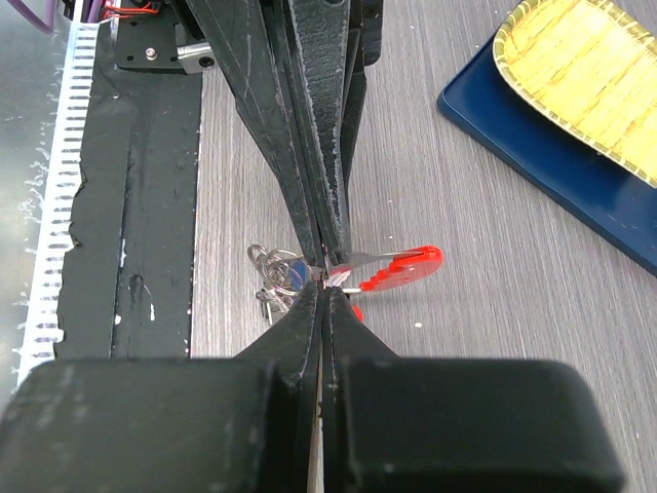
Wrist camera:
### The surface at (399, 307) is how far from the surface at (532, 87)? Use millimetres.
approx. 260mm

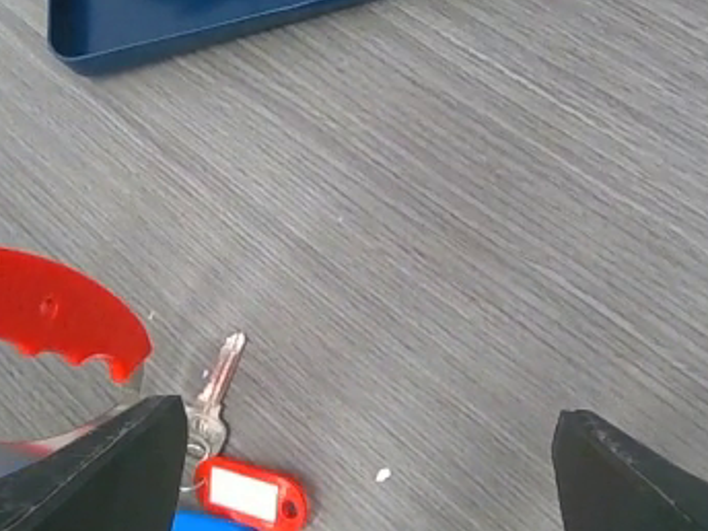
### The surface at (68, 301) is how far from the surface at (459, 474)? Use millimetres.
approx. 137mm

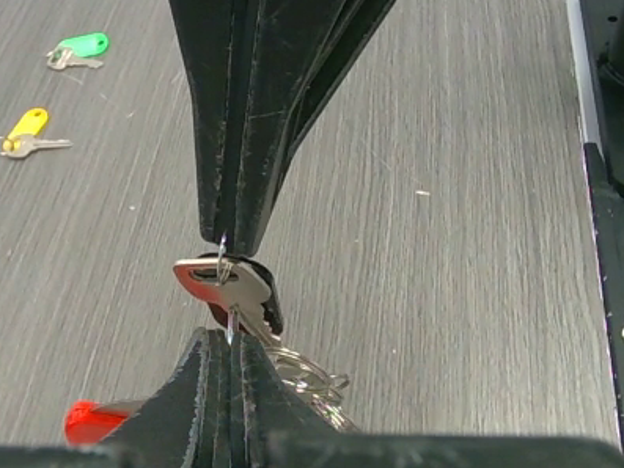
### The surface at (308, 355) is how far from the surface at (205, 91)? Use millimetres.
approx. 240mm

